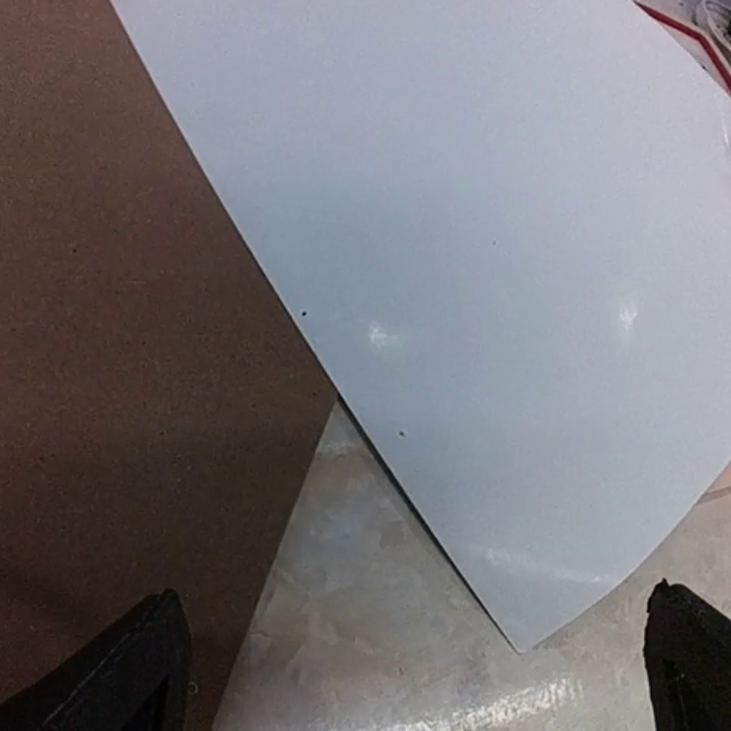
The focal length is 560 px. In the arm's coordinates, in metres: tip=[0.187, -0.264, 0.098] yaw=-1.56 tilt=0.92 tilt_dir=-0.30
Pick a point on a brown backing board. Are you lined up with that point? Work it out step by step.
Brown backing board: at (116, 398)
Spot straight below the gripper: (313, 606)
Error right in the picture ~ -0.072 m
Error up in the picture ~ 0.066 m
Picture right, in the arm's axes = (cos(yaw), sin(yaw)) = (cos(-1.56), sin(-1.56)) = (0.011, -1.000)
Picture up, in the arm's axes = (-sin(yaw), cos(yaw)) = (1.000, 0.011)
Move = error right * picture right + error up * picture up = -0.072 * (0.011, -1.000) + 0.066 * (1.000, 0.011) = (0.065, 0.073) m
Goal = tip + move = (0.187, -0.264) + (0.065, 0.073) = (0.252, -0.191) m
Distance to move = sqrt(0.065**2 + 0.073**2) = 0.098 m
Lined up (within 0.02 m)? 0.098 >= 0.02, so no
